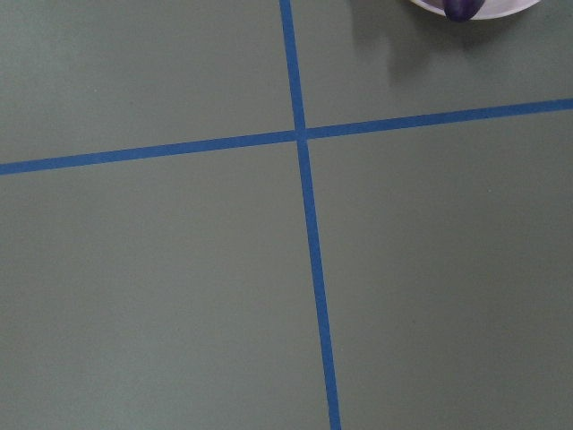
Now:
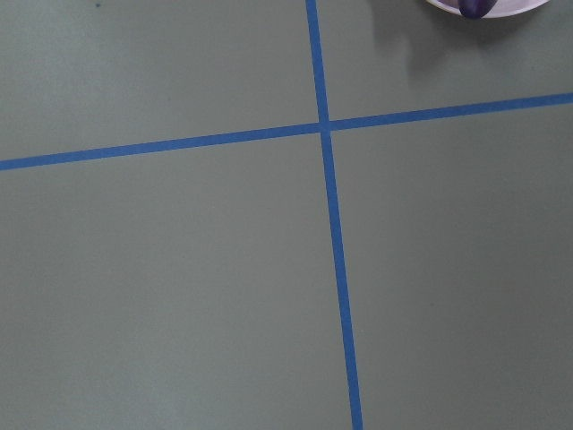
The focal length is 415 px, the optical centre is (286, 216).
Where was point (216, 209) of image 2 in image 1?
[183, 224]
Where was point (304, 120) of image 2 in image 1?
[279, 128]
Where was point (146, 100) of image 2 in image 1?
[104, 105]
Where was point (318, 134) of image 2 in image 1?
[294, 142]
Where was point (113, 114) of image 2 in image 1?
[67, 119]
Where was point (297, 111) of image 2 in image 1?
[271, 118]
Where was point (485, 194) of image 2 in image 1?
[470, 208]
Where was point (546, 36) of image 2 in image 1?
[534, 40]
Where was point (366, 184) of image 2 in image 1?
[345, 197]
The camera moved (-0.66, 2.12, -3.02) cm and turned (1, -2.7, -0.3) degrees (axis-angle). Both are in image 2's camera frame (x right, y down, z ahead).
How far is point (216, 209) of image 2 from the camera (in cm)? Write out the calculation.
In image 1: (183, 224)
Lens distortion: small
Corrected for the turn = (183, 224) rotated by (-1, 2.7, 0.3) degrees = (203, 231)
Parallax in y = 231 - 209 = 22 px
Pixels from centre = 231 - 216 = 15 px
Depth = (focal length * move down - pixels from centre * move ahead) / parallax = (415 * 2.12 - 15 * (-3.02)) / 22 = (879.8 - (-45.3)) / 22 = 925.1 / 22 = 42.1 cm
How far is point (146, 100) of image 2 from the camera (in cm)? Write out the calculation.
In image 1: (104, 105)
Lens distortion: small
Corrected for the turn = (104, 105) rotated by (-1, 2.7, 0.3) degrees = (128, 114)
Parallax in x = 128 - 146 = -18 px
Pixels from centre = 128 - 286 = -158 px
Depth = (focal length * move right - pixels from centre * move ahead) / parallax = (415 * (-0.66) - (-158) * (-3.02)) / (-18) = (-273.9 - 477.16) / (-18) = -751.06 / (-18) = 41.7 cm
